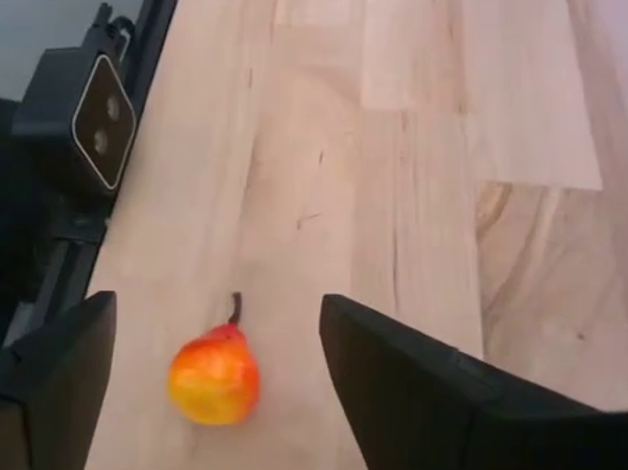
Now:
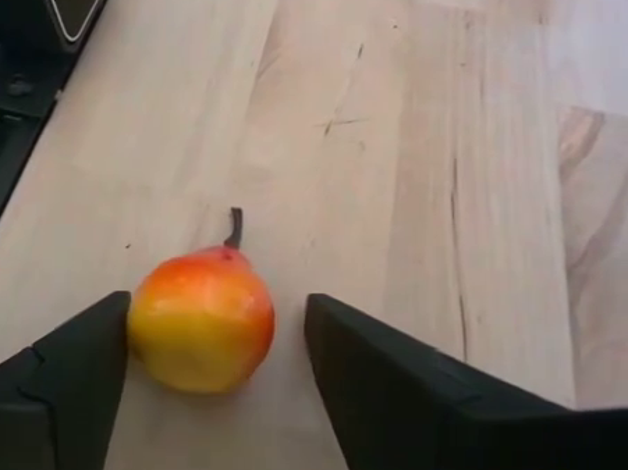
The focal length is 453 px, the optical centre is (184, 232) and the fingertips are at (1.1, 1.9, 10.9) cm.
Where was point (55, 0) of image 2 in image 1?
[96, 168]
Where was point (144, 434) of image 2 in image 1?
[182, 453]
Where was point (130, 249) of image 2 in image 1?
[167, 331]
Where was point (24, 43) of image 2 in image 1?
[81, 194]
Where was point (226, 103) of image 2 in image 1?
[224, 213]
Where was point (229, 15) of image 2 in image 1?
[221, 144]
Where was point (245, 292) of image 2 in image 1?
[240, 362]
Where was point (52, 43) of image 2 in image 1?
[98, 191]
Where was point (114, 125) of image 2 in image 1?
[148, 240]
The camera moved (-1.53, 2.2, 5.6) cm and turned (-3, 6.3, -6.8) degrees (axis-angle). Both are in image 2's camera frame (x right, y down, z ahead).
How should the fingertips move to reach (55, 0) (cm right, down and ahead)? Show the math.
In image 1: (96, 168)
Lens distortion: small
Corrected for the turn = (96, 168) rotated by (3, -6.3, 6.8) degrees = (52, 128)
Parallax in y = 128 - 0 = 128 px
Pixels from centre = 128 - 232 = -104 px
Depth = (focal length × move down - pixels from centre × move ahead) / parallax = (453 × 2.2 - (-104) × 5.6) / 128 = (996.6 - (-582.4)) / 128 = 1579 / 128 = 12.3 cm
Right of the camera = (x - centre x) × depth / focal length = (55 - 184) × 12.3 / 453 = -3.5 cm
Down from the camera = (y - centre y) × depth / focal length = (0 - 232) × 12.3 / 453 = -6.3 cm
From the fingertips = (right, down, depth) - fingertips = (-3.5, -6.3, 12.3) - (1.1, 1.9, 10.9) = (-4.6, -8.2, 1.4) cm
Is that point where the fingertips would close? no
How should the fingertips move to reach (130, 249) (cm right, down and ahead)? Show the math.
In image 1: (167, 331)
Lens distortion: small
Corrected for the turn = (167, 331) rotated by (3, -6.3, 6.8) degrees = (107, 302)
Parallax in y = 302 - 249 = 53 px
Pixels from centre = 302 - 232 = 70 px
Depth = (focal length × move down - pixels from centre × move ahead) / parallax = (453 × 2.2 - 70 × 5.6) / 53 = (996.6 - 392) / 53 = 604.6 / 53 = 11.4 cm
Right of the camera = (x - centre x) × depth / focal length = (130 - 184) × 11.4 / 453 = -1.4 cm
Down from the camera = (y - centre y) × depth / focal length = (249 - 232) × 11.4 / 453 = 0.4 cm
From the fingertips = (right, down, depth) - fingertips = (-1.4, 0.4, 11.4) - (1.1, 1.9, 10.9) = (-2.5, -1.5, 0.5) cm
Is that point where the fingertips would close? maybe
